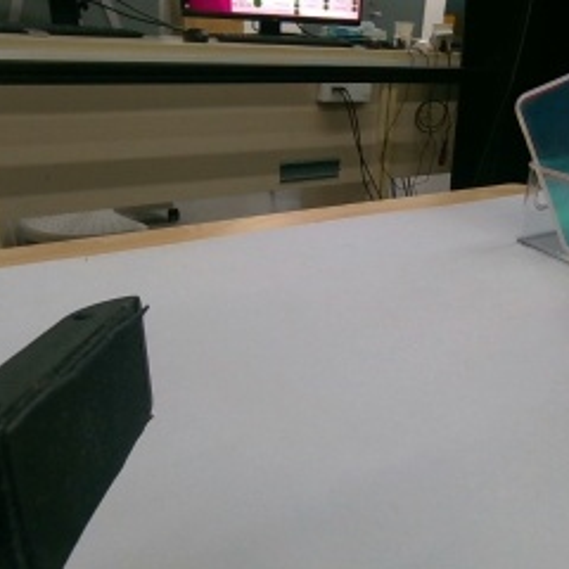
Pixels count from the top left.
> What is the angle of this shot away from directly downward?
About 63 deg.
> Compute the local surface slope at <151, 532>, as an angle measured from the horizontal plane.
About 0 deg.
